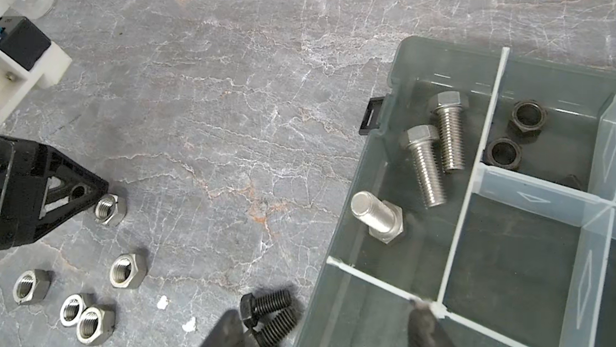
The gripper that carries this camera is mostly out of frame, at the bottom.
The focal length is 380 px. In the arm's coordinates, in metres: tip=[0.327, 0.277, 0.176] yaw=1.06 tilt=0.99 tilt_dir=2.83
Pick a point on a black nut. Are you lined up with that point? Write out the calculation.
Black nut: pixel (504, 151)
Where the gripper would land if it went straight down: (397, 337)
Error right in the picture ≈ 0.081 m
Error up in the picture ≈ 0.103 m
Picture right, in the arm's axes = (cos(yaw), sin(yaw)) = (cos(1.06), sin(1.06)) = (0.489, 0.872)
Picture up, in the arm's axes = (-sin(yaw), cos(yaw)) = (-0.872, 0.489)
Move = error right * picture right + error up * picture up = 0.081 * (0.489, 0.872) + 0.103 * (-0.872, 0.489) = (-0.050, 0.121) m
Target = tip + move = (0.327, 0.277) + (-0.050, 0.121) = (0.277, 0.398) m
Distance to move = sqrt((-0.050)^2 + 0.121^2) = 0.131 m
Lined up (within 0.02 m)? 0.131 >= 0.02, so no
